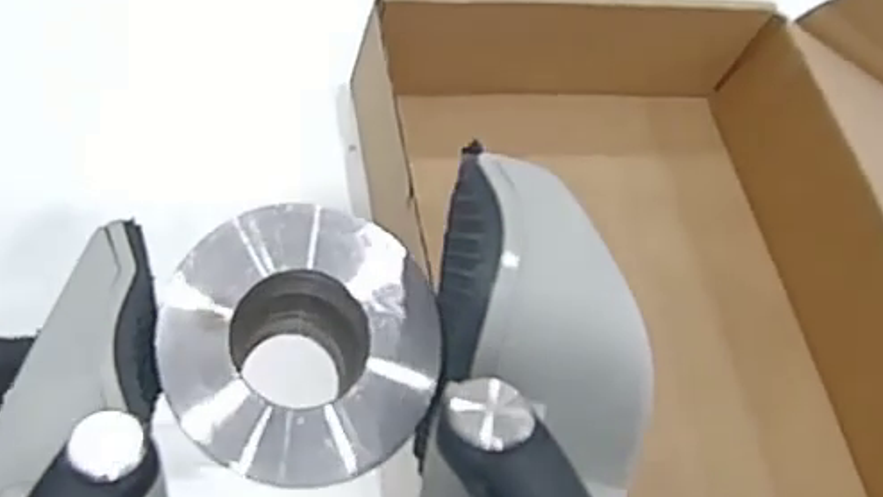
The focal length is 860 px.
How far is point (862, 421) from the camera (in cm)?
36.8
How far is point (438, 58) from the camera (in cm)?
41.6
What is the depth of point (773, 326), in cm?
40.2
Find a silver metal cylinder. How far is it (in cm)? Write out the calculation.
Position in the image: (329, 277)
Endpoints: (298, 204), (298, 487)
Span in the image = 487 - 204 = 283 px
Physical span ~ 3.8 cm
Distance from the camera = focal length * physical span / span in the image = 860 * 3.8 / 283 = 11.5 cm
